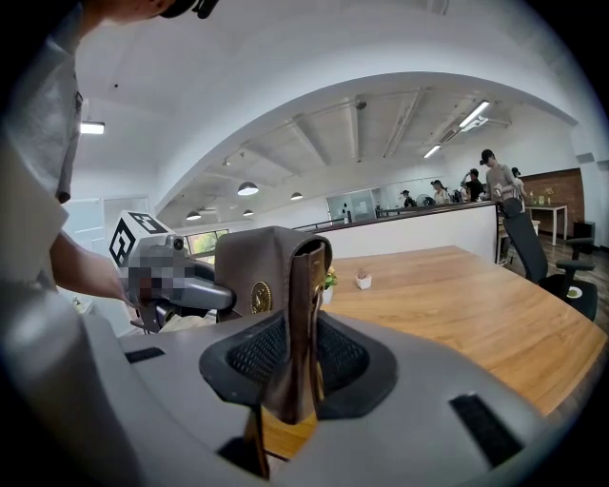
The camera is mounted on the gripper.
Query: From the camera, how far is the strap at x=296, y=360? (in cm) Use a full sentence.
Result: The strap at x=296, y=360 is at a depth of 9.4 cm.
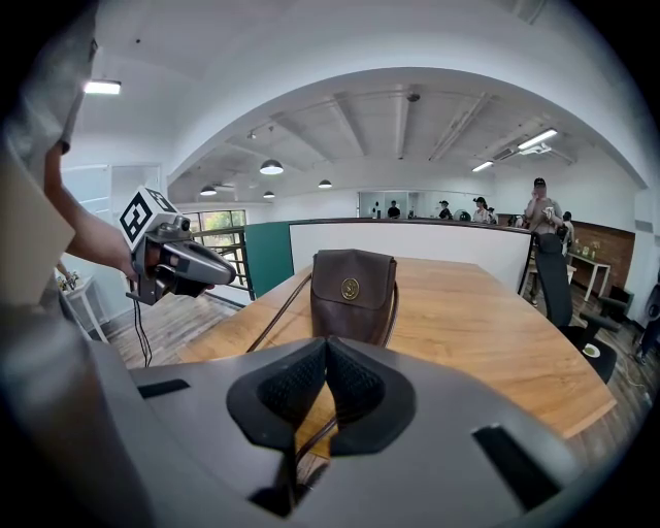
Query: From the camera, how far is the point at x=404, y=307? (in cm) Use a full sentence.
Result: The point at x=404, y=307 is at a depth of 44.7 cm.
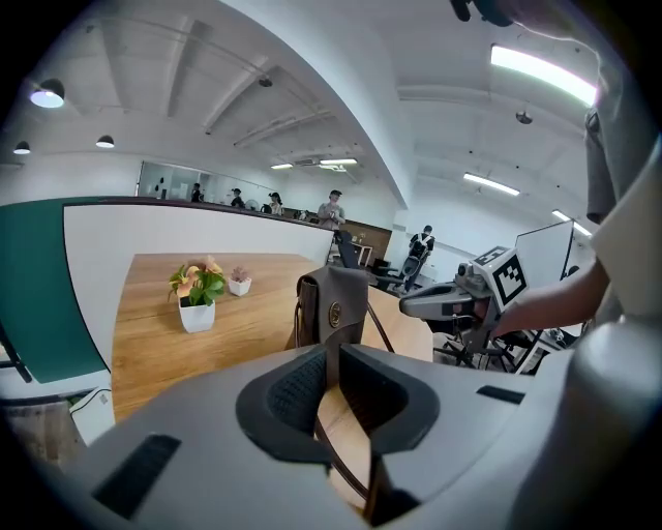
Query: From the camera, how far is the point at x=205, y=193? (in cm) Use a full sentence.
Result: The point at x=205, y=193 is at a depth of 438.2 cm.
